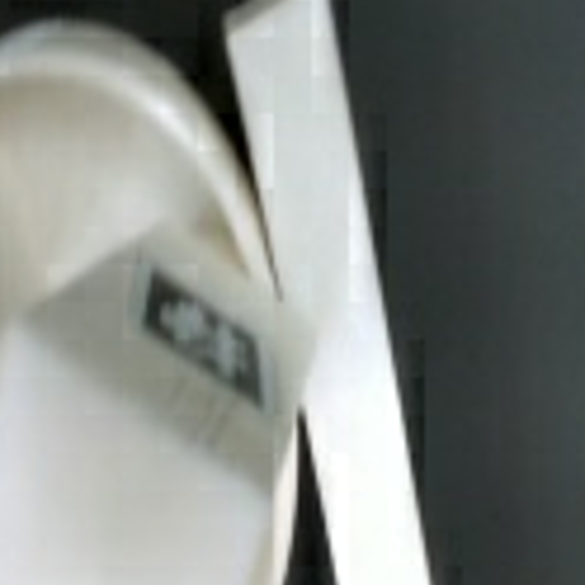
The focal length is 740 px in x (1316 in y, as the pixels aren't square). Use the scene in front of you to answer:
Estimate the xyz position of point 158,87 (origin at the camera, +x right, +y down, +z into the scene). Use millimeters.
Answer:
(-28, -24, 154)

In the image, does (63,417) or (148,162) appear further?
(148,162)

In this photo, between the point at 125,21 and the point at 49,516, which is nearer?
the point at 49,516

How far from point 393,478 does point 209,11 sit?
0.074 meters

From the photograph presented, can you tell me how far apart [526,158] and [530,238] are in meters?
0.012

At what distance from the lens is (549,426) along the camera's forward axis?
0.203 metres

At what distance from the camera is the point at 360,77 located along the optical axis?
182mm

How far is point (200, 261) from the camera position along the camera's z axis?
0.147 meters

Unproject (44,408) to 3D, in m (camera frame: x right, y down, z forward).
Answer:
(-0.031, 0.008, 0.092)

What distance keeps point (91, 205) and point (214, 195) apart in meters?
0.030

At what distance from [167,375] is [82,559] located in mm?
19

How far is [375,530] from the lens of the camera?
0.549 ft

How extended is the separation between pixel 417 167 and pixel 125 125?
0.235ft

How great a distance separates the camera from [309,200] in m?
0.153

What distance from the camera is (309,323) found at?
0.156m

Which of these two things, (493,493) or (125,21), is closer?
(125,21)

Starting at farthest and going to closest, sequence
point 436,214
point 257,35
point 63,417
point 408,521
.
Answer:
1. point 436,214
2. point 408,521
3. point 257,35
4. point 63,417

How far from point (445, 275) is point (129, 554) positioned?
11.6 centimetres

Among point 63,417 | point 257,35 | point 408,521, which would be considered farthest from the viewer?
point 408,521

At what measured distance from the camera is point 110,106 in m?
0.165

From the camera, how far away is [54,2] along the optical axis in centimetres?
17.1

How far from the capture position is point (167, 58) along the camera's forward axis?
0.176 m

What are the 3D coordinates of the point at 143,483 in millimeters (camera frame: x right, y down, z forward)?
(-19, 14, 94)
